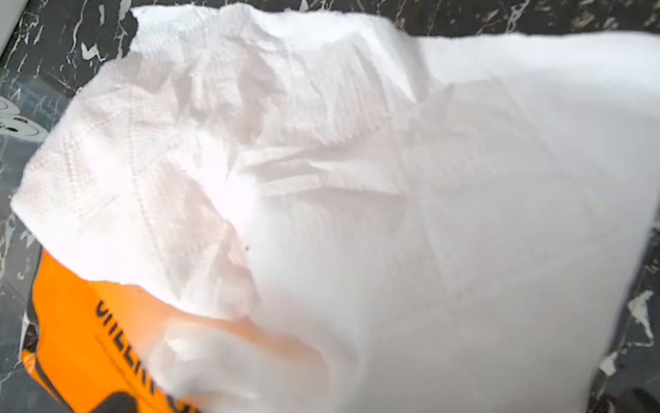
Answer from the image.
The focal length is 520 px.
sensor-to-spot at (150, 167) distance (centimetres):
12.7
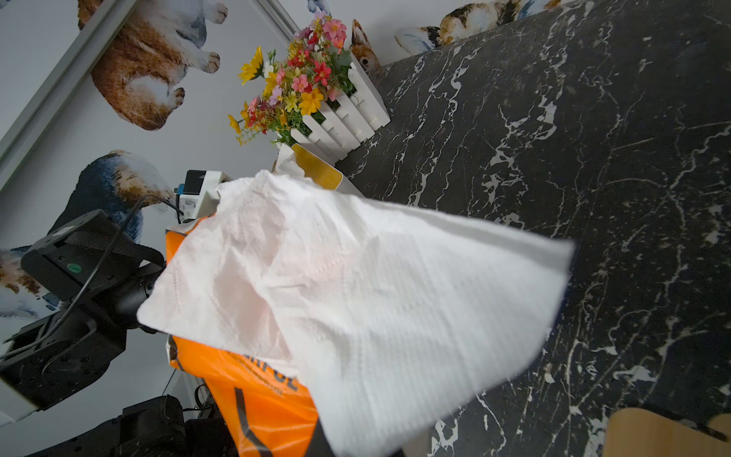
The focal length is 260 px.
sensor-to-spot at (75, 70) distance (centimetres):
44.0
